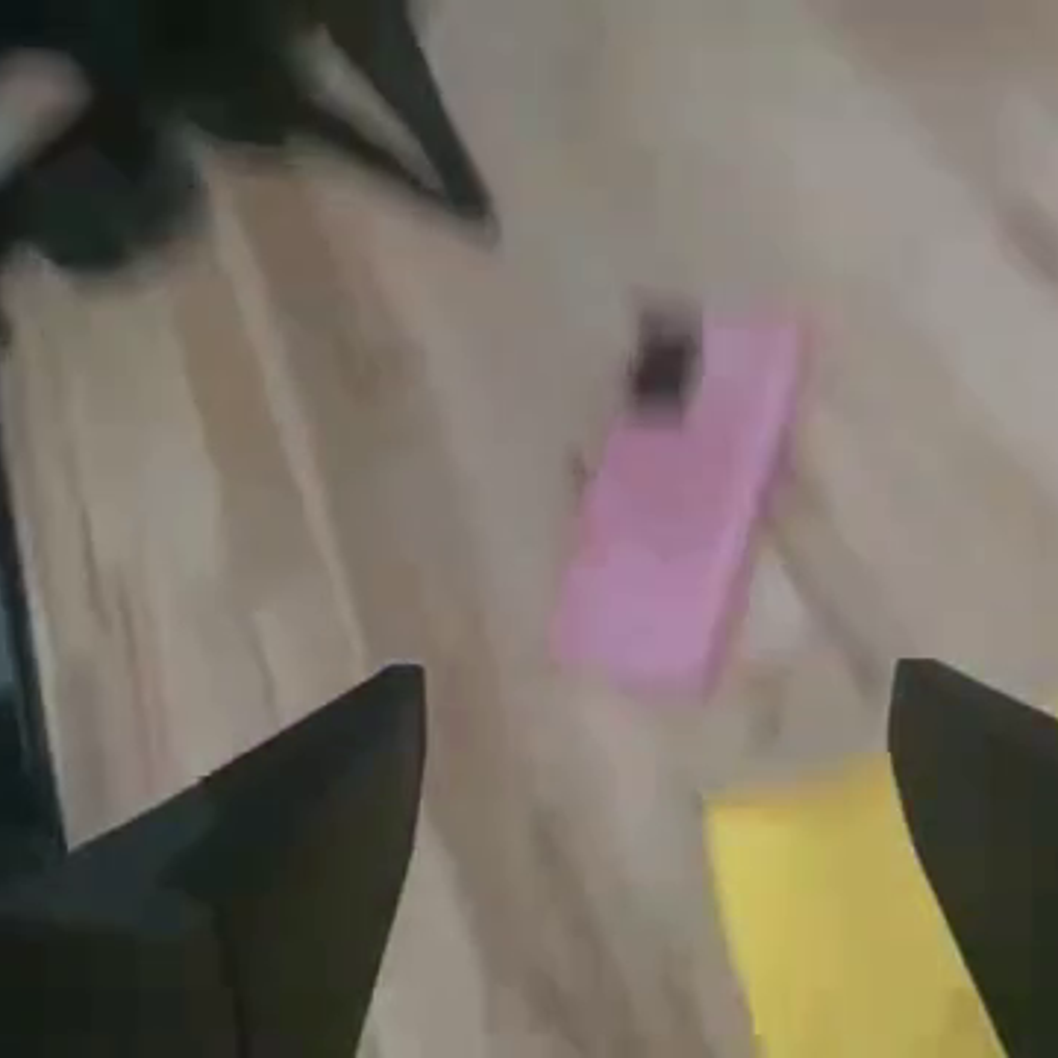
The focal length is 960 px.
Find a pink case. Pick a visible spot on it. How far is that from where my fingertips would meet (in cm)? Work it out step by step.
Where the fingertips would meet: at (658, 698), depth ≈ 10.9 cm
Pink case: at (689, 465), depth ≈ 36.7 cm
Forward = object depth - fingertip depth = 36.7 - 10.9 = 25.8 cm
Right of the fingertips ≈ 3.7 cm
Down from the fingertips ≈ -4.5 cm
Total distance = sqrt(forward^2 + right^2 + down^2) = sqrt(25.8^2 + 3.7^2 + (-4.5)^2) = 26.4 cm
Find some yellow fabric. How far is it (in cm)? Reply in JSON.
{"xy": [844, 956], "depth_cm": 25.7}
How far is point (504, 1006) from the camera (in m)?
0.337
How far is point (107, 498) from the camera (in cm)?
52.7
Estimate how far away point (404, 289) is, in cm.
47.3
